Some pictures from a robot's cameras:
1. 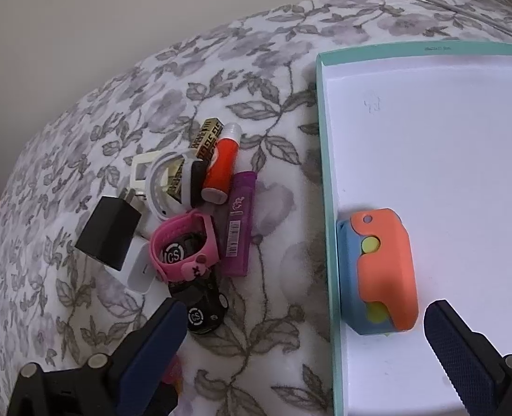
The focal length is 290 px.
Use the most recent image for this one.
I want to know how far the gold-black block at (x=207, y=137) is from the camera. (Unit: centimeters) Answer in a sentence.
Along the camera's viewing axis, the gold-black block at (x=207, y=137) is 24.3 cm out.
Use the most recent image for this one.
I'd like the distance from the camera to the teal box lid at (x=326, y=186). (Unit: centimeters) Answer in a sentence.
The teal box lid at (x=326, y=186) appears at a camera distance of 16.5 cm.
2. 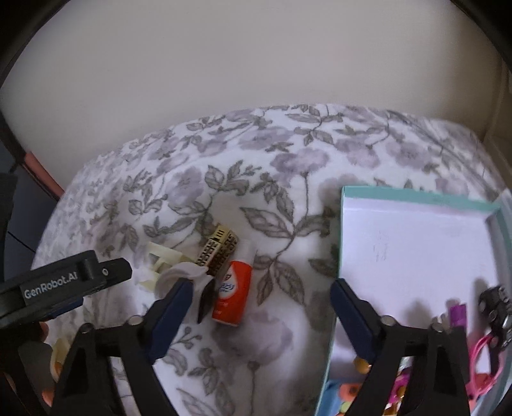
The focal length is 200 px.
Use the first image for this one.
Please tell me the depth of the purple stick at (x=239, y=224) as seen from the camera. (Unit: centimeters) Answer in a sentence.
The camera is separated from the purple stick at (x=239, y=224) by 19.8 cm.
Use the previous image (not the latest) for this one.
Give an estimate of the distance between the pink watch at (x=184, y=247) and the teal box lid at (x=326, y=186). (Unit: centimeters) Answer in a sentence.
distance from the pink watch at (x=184, y=247) to the teal box lid at (x=326, y=186) is roughly 10.1 cm
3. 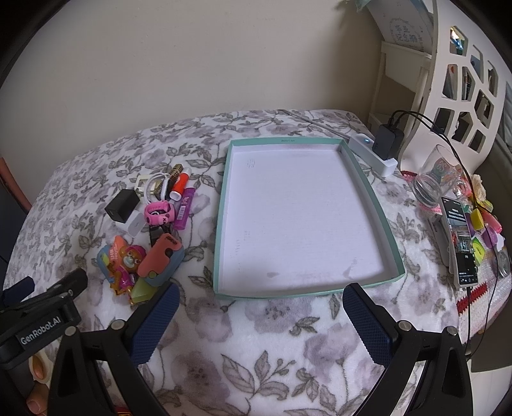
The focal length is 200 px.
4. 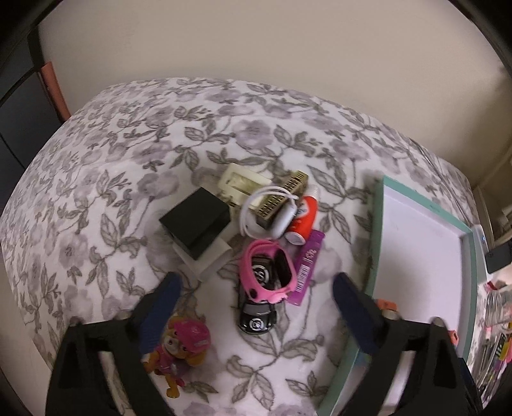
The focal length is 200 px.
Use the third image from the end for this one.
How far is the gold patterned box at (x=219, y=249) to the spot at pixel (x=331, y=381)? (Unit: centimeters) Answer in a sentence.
The distance separating the gold patterned box at (x=219, y=249) and the spot at pixel (x=331, y=381) is roughly 14.0 cm.
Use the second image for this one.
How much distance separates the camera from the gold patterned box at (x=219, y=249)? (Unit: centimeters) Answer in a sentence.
The picture puts the gold patterned box at (x=219, y=249) at a depth of 16.9 cm.
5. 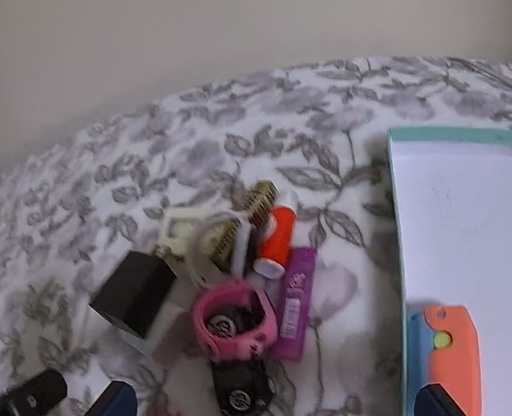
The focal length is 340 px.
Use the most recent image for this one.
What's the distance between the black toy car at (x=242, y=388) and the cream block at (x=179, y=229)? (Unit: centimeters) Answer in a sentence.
Going straight from the black toy car at (x=242, y=388) to the cream block at (x=179, y=229) covers 13.8 cm.
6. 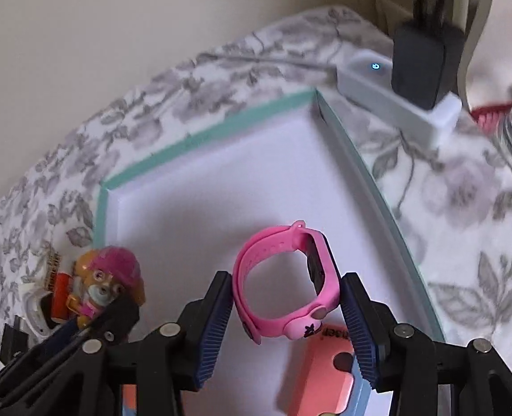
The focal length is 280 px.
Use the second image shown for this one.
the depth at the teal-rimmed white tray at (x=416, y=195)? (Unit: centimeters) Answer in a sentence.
The depth of the teal-rimmed white tray at (x=416, y=195) is 13.9 cm.
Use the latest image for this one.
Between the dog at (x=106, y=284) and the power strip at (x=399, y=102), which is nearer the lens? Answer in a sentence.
Comparing the power strip at (x=399, y=102) with the dog at (x=106, y=284), the nearer to the camera is the dog.
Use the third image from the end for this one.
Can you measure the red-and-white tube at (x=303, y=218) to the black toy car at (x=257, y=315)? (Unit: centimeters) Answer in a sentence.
The straight-line distance between the red-and-white tube at (x=303, y=218) and the black toy car at (x=257, y=315) is 10.0 cm.
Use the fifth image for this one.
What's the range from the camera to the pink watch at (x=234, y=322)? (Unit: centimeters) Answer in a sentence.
The distance between the lens and the pink watch at (x=234, y=322) is 19.0 cm.
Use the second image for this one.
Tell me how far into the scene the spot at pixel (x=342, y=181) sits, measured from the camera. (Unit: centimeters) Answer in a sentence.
The depth of the spot at pixel (x=342, y=181) is 19.5 cm.
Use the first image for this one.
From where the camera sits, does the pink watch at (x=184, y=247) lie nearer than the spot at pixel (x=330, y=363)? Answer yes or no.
no
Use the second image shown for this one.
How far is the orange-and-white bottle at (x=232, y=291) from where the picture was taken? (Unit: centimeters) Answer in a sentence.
By my estimate, the orange-and-white bottle at (x=232, y=291) is 14.4 cm from the camera.
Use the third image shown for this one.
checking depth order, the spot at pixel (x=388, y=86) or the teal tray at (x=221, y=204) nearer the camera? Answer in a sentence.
Comparing how far the spot at pixel (x=388, y=86) and the teal tray at (x=221, y=204) are from the camera, the nearer is the teal tray at (x=221, y=204).
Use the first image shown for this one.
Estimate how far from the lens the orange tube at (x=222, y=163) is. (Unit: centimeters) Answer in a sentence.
The depth of the orange tube at (x=222, y=163) is 21.7 cm.
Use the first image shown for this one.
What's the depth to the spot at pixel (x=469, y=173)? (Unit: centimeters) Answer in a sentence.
Measured from the camera, the spot at pixel (x=469, y=173) is 15.4 cm away.
